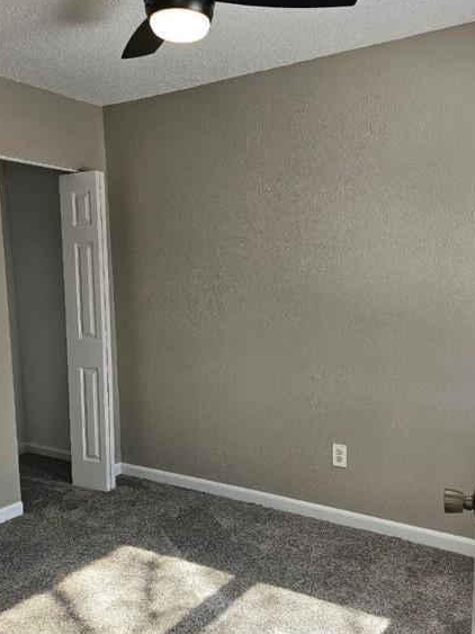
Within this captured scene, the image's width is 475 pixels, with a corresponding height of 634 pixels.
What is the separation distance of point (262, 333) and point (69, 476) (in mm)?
1785

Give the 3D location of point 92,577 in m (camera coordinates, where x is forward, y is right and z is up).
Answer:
(2.73, -0.68, -1.21)

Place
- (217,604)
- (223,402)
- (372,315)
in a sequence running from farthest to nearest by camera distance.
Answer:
1. (223,402)
2. (372,315)
3. (217,604)

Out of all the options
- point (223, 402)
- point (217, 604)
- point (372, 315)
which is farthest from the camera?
point (223, 402)

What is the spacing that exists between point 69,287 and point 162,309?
0.63 m

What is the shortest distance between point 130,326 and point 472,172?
232 cm

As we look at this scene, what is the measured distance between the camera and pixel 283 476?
3.44 meters

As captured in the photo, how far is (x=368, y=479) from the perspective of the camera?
3.14m

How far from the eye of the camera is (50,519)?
340 centimetres

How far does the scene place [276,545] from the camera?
117 inches

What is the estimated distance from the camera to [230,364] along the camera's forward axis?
3603 mm

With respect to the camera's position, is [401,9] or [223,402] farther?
[223,402]

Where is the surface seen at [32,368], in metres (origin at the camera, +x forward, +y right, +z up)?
(4.69, -1.60, -0.41)

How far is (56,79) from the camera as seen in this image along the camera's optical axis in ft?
11.4

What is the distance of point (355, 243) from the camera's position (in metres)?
3.11

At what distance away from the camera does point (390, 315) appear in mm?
3029

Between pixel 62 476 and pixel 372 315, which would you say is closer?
pixel 372 315

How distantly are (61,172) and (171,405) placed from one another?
1.73m

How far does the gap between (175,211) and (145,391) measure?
1.20 metres

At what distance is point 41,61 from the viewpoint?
3188mm

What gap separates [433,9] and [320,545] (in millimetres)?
2510

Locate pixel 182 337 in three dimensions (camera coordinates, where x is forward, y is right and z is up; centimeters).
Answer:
(379, -34, -13)
